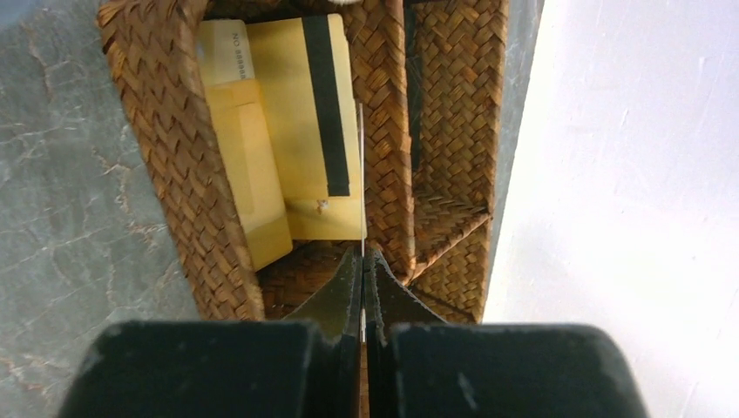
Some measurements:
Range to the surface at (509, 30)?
~37.8 cm
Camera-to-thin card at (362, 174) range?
~20.6 cm
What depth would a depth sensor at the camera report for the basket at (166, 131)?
~13.6 cm
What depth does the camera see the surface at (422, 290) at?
~35.4 cm
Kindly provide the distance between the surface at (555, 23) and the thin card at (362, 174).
~38.1 cm
